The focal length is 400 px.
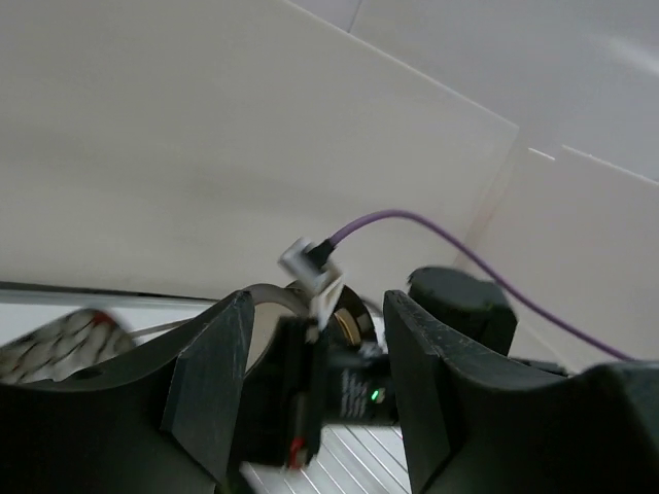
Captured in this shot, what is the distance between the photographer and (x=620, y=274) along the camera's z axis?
78.5 centimetres

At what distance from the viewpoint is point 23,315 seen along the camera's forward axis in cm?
61.8

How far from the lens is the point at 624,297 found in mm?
774

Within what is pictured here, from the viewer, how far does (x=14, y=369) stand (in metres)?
0.233

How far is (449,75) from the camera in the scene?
2.737 feet

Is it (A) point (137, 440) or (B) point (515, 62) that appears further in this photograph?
(B) point (515, 62)

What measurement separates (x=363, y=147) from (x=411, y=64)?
18.5cm

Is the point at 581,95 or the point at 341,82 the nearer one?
the point at 341,82

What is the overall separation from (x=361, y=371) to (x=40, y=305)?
24.10 inches

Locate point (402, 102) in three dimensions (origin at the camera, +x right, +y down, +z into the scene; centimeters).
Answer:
(13.8, -29.7, 79.3)

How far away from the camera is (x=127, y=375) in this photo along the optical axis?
73mm

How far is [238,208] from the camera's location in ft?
2.500

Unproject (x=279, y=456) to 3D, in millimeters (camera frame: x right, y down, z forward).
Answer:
(-35, 136, 267)

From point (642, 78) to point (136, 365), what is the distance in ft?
4.282

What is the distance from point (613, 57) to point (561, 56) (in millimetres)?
147

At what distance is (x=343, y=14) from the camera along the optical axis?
0.698 m

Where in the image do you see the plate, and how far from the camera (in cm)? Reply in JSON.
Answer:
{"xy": [51, 345], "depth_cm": 25.0}
